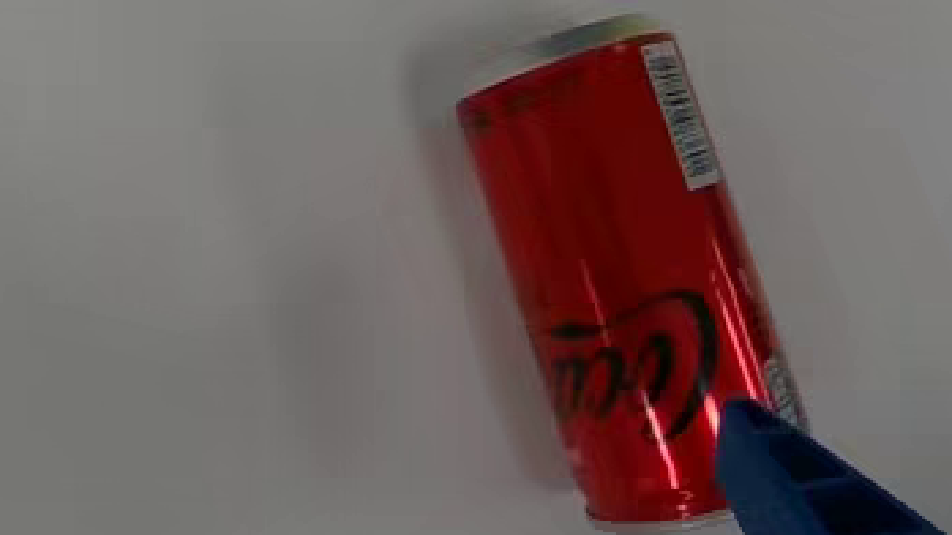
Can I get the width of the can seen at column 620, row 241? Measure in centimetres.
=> 5.0 centimetres, roughly.
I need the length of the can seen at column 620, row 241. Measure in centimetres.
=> around 10.4 centimetres
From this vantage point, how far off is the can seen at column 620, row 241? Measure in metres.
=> Somewhere near 0.224 metres.
